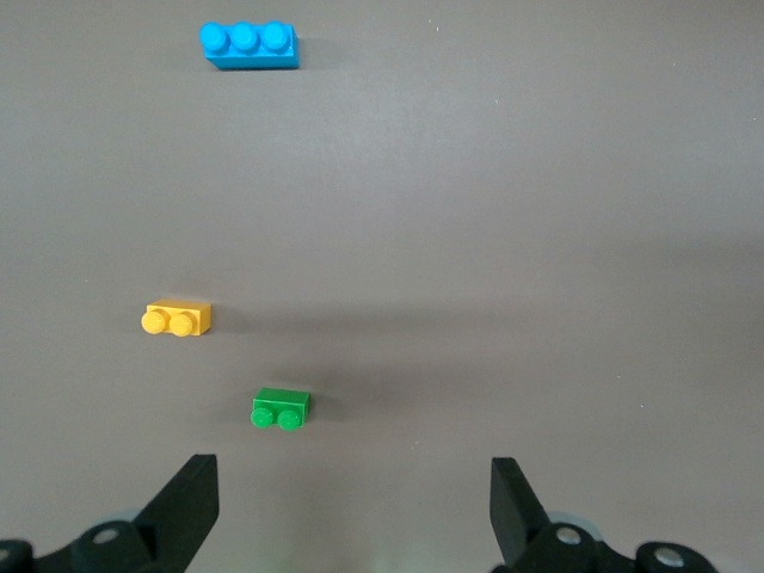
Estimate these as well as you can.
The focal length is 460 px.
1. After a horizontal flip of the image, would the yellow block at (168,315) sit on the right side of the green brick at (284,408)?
Yes.
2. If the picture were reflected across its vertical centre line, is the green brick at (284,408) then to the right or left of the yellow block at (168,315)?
Left.
